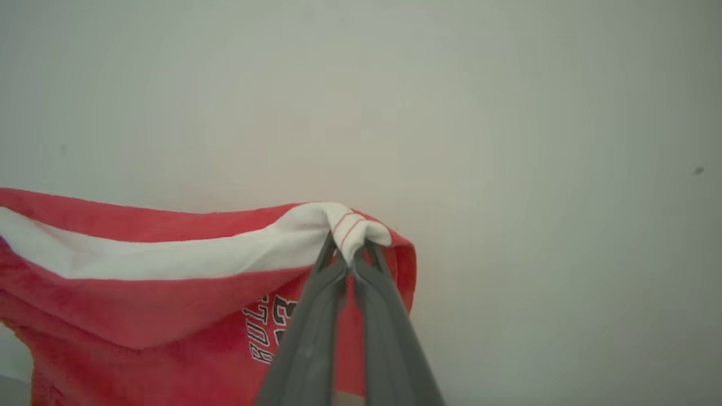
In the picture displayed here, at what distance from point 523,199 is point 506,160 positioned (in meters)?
0.035

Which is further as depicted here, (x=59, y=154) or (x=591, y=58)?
(x=59, y=154)

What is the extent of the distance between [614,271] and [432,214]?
16.1 centimetres

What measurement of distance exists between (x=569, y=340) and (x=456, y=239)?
0.151m

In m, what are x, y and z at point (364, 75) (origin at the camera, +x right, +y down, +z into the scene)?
(0.003, -0.093, 0.205)

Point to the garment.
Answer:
(140,305)

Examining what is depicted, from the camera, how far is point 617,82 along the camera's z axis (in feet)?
0.611

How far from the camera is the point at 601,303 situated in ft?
0.773

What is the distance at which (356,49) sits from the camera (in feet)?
0.658

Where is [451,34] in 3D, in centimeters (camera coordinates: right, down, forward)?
(6.4, -11.7, 19.1)

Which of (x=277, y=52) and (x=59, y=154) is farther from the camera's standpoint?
(x=59, y=154)

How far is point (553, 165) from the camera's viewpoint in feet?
0.680

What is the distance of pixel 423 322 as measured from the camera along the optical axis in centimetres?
26.5

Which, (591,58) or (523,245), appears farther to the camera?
(523,245)

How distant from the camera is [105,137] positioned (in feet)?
0.804

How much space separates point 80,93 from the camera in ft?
0.774

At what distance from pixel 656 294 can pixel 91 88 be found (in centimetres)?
52.3

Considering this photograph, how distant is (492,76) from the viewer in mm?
195
